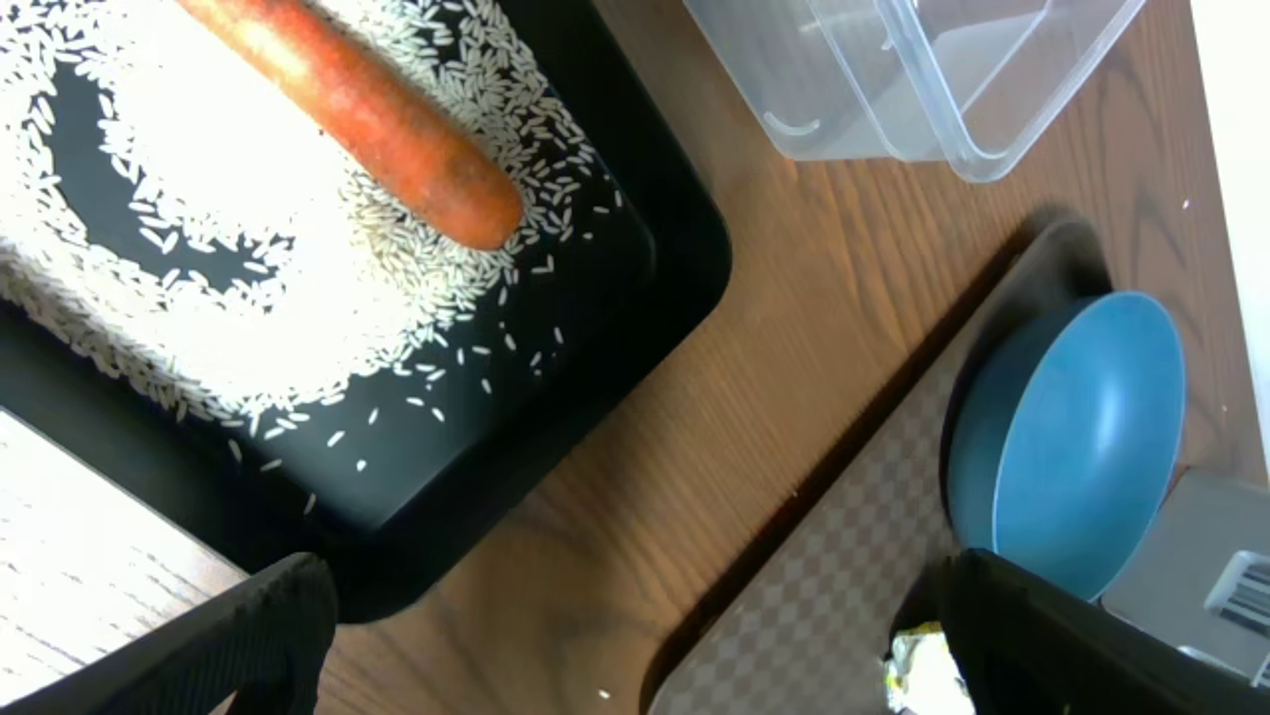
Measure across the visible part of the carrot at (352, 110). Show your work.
Actual size ~ 2.6 cm
Opposite edges: (331, 134), (389, 68)
Apparent size = sqrt((389 - 331)**2 + (134 - 68)**2) = 88 px
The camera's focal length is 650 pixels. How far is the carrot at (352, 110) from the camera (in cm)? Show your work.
Depth = focal length * actual size / apparent size = 650 * 2.6 / 88 = 19.2 cm
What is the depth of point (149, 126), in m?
0.180
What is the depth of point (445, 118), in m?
0.216
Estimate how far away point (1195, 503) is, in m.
0.549
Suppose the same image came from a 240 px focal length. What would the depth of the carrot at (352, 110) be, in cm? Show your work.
Depth = focal length * actual size / apparent size = 240 * 2.6 / 88 = 7.1 cm
